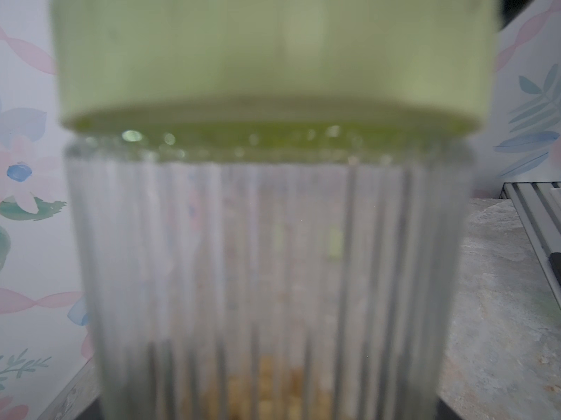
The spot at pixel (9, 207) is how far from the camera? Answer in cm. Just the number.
36.3
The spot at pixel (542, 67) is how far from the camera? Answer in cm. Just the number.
42.9
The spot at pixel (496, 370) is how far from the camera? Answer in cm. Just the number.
30.0
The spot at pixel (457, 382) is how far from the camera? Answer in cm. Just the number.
29.9
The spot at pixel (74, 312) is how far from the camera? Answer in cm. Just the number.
44.3
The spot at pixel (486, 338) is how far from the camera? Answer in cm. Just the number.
32.8
